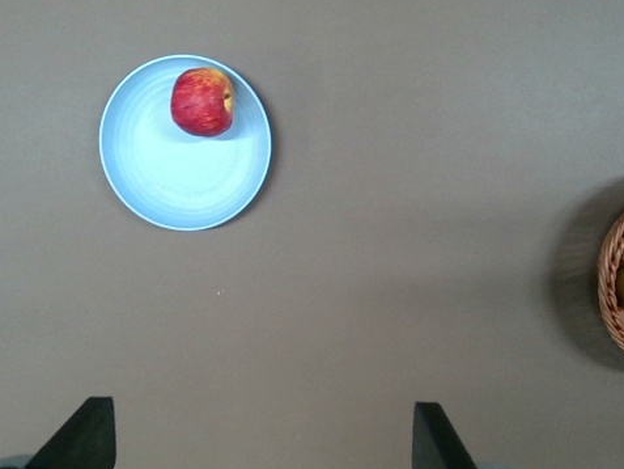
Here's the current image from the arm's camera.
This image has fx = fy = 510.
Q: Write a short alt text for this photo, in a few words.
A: Apple on a plate, seen from above
Q: Estimate, in the real 3D scene, the distance from point (213, 9) to the blue plate located at (169, 174). (in millimeters) Roughly is fine. Tell me briefly.
A: Straight line: 196 millimetres.
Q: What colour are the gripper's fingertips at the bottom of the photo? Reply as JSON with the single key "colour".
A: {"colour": "black"}
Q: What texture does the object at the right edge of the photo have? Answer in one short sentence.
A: It has a woven, braided texture like wicker.
Q: Where along the depth axis is the blue plate located at (169, 174), counting from the camera in millimeters? Roughly is fine. Tell me briefly.
A: Maybe 599 millimetres.
Q: what is distance of point (25, 381) to the camera
(in millimeters) Roughly is fine. Tell me briefly.
A: Point (25, 381) sits about 642 millimetres away.
